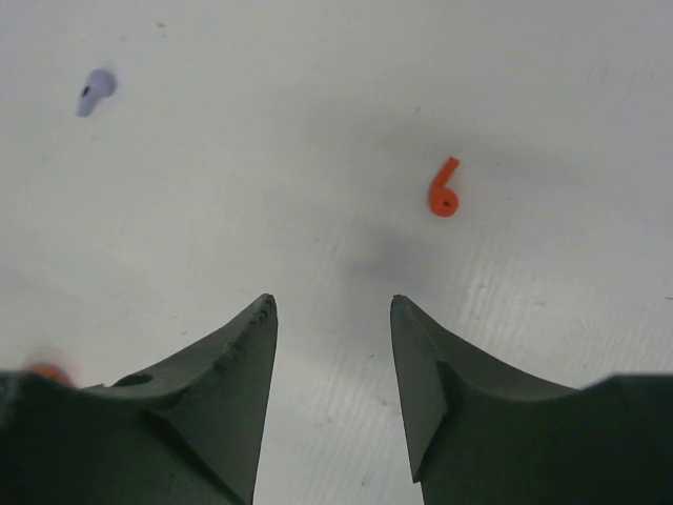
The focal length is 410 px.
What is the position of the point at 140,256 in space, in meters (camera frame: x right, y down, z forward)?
(-0.129, 0.001, 0.265)

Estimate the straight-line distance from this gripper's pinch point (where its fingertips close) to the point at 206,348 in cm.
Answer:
6.3

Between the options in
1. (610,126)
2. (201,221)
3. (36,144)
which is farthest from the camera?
(36,144)

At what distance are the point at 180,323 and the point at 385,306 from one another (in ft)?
0.432

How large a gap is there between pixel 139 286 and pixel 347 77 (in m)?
0.185

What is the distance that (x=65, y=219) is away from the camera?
27.5cm

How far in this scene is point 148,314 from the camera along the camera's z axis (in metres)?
0.266

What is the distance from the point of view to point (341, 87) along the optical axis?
9.21 inches

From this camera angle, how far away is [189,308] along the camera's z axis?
26.0 cm

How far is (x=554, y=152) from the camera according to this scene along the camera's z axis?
8.40 inches

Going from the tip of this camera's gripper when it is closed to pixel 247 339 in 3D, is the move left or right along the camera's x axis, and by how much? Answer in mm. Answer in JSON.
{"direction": "left", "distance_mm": 21}

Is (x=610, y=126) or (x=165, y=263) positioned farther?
(x=165, y=263)

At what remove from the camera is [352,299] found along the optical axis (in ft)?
0.782

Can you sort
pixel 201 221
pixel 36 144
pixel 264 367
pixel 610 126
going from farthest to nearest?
pixel 36 144
pixel 201 221
pixel 610 126
pixel 264 367

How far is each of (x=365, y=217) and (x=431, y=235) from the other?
0.039 m

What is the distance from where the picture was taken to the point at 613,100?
0.207 meters

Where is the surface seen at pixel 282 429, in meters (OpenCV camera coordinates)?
(-0.034, 0.107, 0.251)

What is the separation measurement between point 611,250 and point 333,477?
20.2cm

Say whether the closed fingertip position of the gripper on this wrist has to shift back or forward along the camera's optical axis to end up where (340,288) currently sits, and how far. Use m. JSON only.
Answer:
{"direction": "forward", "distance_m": 0.090}

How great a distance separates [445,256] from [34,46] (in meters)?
0.303

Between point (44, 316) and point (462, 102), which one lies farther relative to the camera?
point (44, 316)

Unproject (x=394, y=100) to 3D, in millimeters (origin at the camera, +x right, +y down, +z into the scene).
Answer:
(32, -87, 228)

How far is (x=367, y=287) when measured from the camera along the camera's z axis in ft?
0.776

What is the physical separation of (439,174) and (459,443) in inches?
6.98

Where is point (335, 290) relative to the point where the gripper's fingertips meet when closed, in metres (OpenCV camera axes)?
(0.000, 0.003, 0.091)

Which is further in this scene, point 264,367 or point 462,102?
point 462,102

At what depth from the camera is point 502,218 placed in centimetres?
22.0
